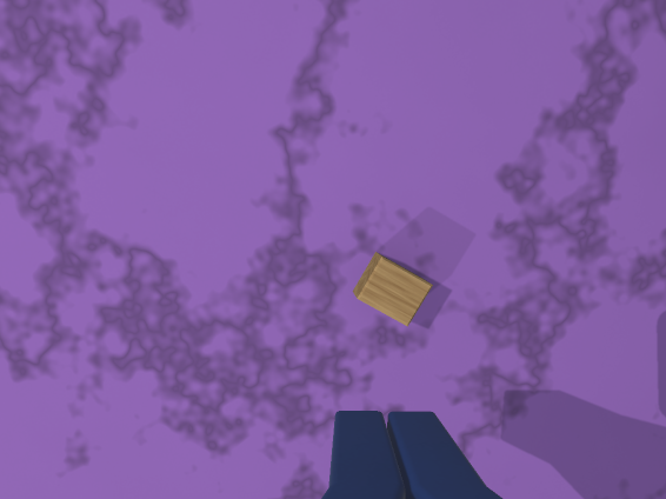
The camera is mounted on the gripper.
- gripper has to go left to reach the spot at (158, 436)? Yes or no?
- yes
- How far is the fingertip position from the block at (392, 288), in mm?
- 76 mm
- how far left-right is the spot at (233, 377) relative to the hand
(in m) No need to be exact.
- left: 0.04 m
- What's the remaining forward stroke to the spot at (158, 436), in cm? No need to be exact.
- 8 cm
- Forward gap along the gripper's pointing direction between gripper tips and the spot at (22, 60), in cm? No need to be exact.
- 8 cm
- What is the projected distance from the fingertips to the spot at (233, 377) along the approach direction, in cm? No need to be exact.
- 8 cm
